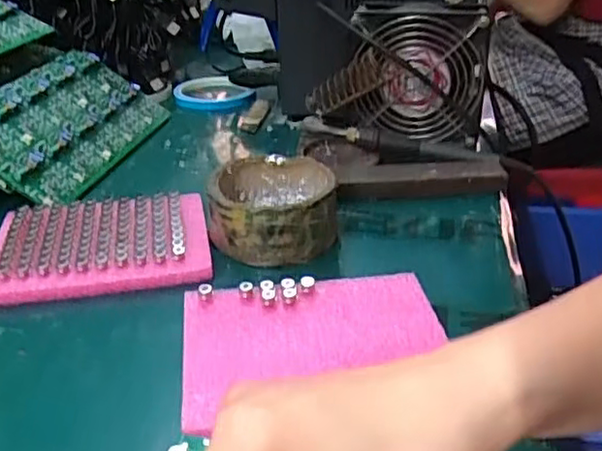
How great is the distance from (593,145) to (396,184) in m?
0.731

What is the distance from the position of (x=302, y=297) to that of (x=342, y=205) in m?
0.139

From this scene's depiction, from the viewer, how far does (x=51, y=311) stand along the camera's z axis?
39.5cm

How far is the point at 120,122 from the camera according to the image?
60.9 centimetres

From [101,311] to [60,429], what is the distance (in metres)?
0.096

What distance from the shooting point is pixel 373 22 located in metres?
0.561

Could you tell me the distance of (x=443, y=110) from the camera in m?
0.586

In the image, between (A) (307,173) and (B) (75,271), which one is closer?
(B) (75,271)

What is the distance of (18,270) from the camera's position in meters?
0.406

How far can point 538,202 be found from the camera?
115.5 centimetres

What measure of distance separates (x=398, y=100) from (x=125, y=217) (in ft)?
0.879

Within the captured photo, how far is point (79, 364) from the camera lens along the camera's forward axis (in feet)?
1.174

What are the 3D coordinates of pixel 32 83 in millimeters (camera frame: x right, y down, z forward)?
(-236, -125, 571)

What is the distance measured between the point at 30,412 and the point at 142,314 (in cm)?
9.0

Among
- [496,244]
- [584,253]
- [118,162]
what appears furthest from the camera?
[584,253]

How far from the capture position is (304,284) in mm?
393

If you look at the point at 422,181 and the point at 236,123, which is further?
the point at 236,123

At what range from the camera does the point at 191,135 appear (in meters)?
0.631

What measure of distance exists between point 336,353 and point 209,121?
0.395 meters

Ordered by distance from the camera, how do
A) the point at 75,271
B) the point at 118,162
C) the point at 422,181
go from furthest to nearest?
the point at 118,162
the point at 422,181
the point at 75,271

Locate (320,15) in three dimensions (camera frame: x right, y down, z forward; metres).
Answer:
(0.017, -0.186, 0.581)

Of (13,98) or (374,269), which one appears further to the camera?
(13,98)

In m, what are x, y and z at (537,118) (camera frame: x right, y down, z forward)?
(0.389, -0.176, 1.085)
